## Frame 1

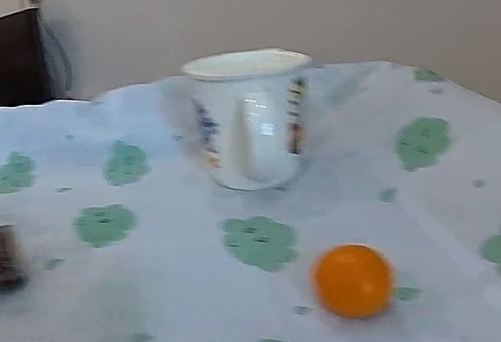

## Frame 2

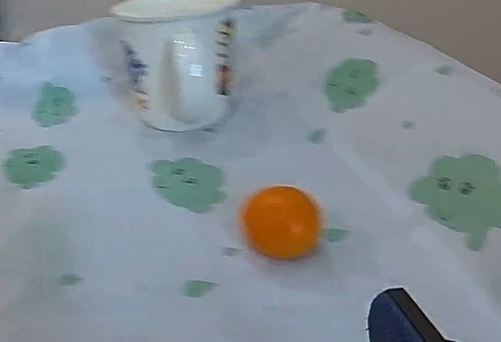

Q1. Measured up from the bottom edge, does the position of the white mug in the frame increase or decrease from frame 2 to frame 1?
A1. decrease

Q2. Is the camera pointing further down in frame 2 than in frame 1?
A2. yes

